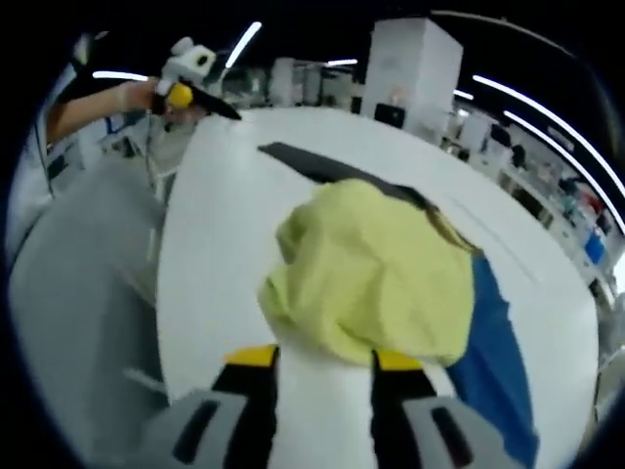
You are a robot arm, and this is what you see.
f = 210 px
> What's the z-distance of the point at [262, 253] from the camera (inches)? No need to be exact.
9
> What's the z-distance of the point at [423, 314] from the camera (inches)? No need to be exact.
7
> Is it the point at [334, 82] or the point at [432, 289] that's closer to the camera?
point at [432, 289]
> Of the two, the point at [473, 371] and the point at [193, 109], which one is farther back?
point at [193, 109]
> How far into the scene is the point at [260, 301], counting from the camera (inches)? No need to be exact.
7
> What is the distance between the point at [432, 289] and the point at [334, 82], measured point to point (inches)? No need to be exact.
236
